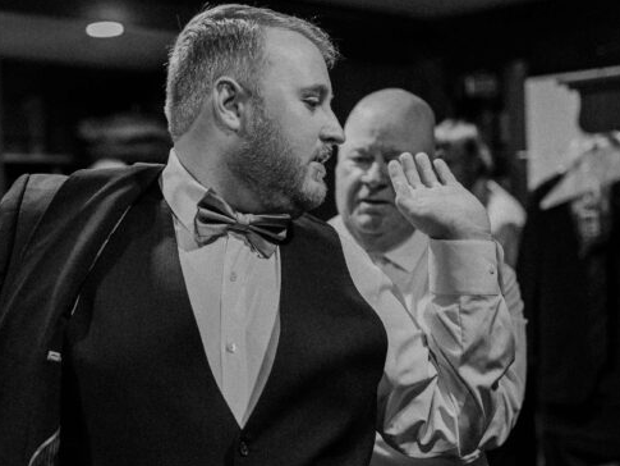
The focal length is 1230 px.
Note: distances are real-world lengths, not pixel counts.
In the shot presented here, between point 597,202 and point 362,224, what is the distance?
239 centimetres

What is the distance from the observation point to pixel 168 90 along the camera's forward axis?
1.69m

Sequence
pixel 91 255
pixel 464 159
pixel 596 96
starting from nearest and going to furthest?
pixel 91 255
pixel 464 159
pixel 596 96

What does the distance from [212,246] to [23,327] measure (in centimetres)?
28

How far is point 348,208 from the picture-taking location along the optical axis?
2.27 meters

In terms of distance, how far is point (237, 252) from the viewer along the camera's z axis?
5.19 feet

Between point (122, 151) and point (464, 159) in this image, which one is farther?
point (122, 151)

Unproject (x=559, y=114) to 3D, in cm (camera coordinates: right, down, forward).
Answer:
(122, -58, 627)

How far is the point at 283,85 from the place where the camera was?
159cm

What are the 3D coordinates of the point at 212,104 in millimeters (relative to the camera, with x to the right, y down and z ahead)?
(-127, -168, 1617)

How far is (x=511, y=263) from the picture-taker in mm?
4329

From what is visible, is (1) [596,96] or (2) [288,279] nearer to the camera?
(2) [288,279]

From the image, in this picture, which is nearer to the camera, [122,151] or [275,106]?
[275,106]

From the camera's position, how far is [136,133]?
5947mm

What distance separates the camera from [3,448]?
139 centimetres

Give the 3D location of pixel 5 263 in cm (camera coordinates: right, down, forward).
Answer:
(-38, 4, 150)

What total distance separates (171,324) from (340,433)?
0.84 feet

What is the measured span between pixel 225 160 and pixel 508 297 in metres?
0.71

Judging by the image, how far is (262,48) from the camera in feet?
5.26

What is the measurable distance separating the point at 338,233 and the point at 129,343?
0.40m

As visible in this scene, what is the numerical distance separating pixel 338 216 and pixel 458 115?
10.8ft

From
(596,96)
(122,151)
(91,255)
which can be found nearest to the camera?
(91,255)

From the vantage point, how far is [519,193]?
5.69m
